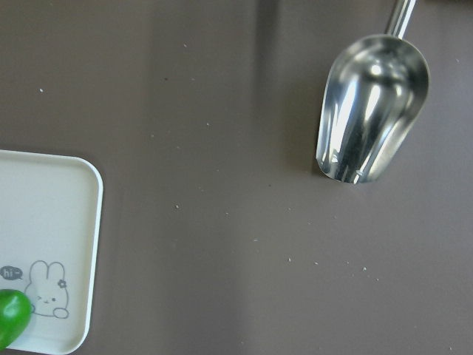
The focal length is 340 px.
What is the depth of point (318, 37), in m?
0.38
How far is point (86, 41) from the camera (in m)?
0.40
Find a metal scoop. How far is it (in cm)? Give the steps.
Pixel: (377, 88)
Endpoints: (331, 68), (418, 111)
Span in the image = sqrt((418 - 331)**2 + (111 - 68)**2) = 97 px
Physical span ~ 9.6 cm
Depth = focal length * physical span / span in the image = 340 * 9.6 / 97 = 33.6 cm
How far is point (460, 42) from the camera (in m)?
0.37
